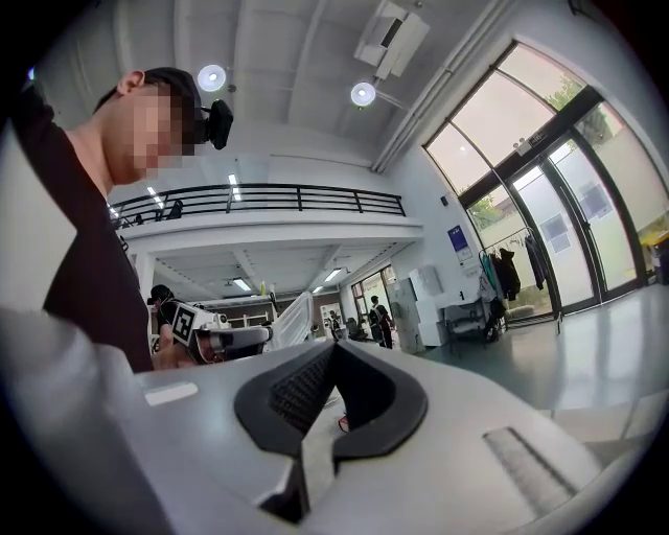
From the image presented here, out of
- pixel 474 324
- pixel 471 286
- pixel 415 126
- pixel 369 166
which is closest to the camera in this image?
pixel 474 324

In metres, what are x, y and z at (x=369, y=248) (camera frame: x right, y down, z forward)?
(0.819, -0.388, 4.141)

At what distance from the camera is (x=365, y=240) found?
293.9 centimetres

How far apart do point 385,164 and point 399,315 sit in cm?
406.6

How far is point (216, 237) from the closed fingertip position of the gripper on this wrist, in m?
2.593

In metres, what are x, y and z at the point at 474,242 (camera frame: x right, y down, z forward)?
(2.476, -0.362, 2.359)

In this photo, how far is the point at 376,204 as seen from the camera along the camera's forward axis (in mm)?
3554

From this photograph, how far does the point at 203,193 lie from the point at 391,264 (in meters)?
4.945

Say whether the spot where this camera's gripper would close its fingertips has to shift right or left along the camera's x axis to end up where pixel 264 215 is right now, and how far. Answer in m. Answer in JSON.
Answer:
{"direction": "left", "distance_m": 1.115}

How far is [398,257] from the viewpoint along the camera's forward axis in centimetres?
419.0

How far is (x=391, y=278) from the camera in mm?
4807

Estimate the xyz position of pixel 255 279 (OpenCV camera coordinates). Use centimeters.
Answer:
(-228.0, 46.2, 401.2)

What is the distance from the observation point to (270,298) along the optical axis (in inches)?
81.82

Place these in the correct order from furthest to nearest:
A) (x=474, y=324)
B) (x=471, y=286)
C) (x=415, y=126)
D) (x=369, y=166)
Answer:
(x=369, y=166) > (x=415, y=126) > (x=471, y=286) > (x=474, y=324)

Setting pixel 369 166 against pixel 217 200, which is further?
pixel 369 166

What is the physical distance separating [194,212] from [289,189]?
1.803 m

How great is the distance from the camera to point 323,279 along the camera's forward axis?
5073 millimetres

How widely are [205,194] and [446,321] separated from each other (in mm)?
4935

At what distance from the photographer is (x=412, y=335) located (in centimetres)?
323.5

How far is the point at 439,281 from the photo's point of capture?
306.0 cm

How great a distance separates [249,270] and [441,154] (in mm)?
5237

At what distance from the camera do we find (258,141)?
308.0 cm

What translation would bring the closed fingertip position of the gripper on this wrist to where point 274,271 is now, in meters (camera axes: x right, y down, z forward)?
(-1.770, 0.181, 4.056)

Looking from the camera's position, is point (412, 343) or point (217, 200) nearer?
point (217, 200)

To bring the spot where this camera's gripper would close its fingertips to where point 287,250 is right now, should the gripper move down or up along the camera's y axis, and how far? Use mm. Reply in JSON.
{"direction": "up", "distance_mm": 321}

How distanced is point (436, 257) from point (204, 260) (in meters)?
4.962

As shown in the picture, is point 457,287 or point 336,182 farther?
point 336,182
